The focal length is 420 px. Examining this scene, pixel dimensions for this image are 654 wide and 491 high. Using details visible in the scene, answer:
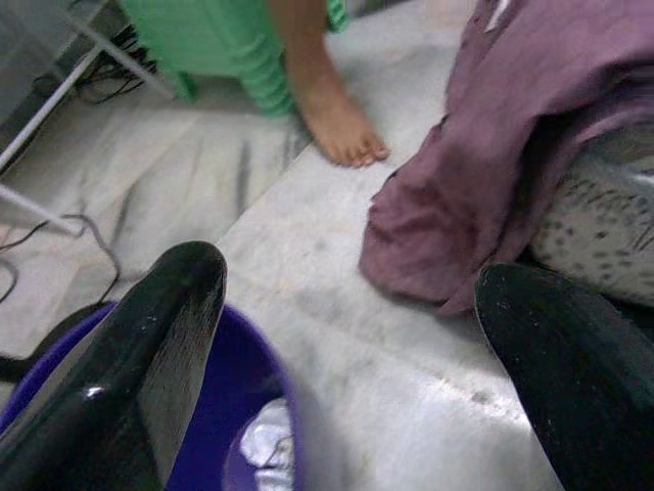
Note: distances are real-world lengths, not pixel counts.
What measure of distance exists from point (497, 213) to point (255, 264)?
19.15 inches

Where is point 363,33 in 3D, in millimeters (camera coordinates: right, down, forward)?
(78, -480, 919)

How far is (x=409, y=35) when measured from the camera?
870 millimetres

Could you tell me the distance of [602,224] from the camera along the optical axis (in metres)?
0.251

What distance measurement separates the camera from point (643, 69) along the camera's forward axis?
0.566ft

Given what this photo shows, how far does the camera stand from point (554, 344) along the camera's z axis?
70 millimetres

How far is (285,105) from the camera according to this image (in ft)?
2.814

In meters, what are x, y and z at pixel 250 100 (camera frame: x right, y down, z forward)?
(-0.178, -0.332, 0.935)

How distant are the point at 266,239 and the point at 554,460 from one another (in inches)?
26.57

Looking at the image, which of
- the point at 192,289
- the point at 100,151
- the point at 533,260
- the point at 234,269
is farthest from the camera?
the point at 100,151

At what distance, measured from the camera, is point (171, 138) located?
37.96 inches

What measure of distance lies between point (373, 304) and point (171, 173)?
563 millimetres

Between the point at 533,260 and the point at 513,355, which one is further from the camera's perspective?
the point at 533,260

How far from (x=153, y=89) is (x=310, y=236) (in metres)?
0.722

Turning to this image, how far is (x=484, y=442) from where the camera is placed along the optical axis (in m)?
0.487

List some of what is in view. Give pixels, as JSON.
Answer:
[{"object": "purple bucket", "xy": [255, 378]}]

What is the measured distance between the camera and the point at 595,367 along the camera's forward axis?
0.200 feet
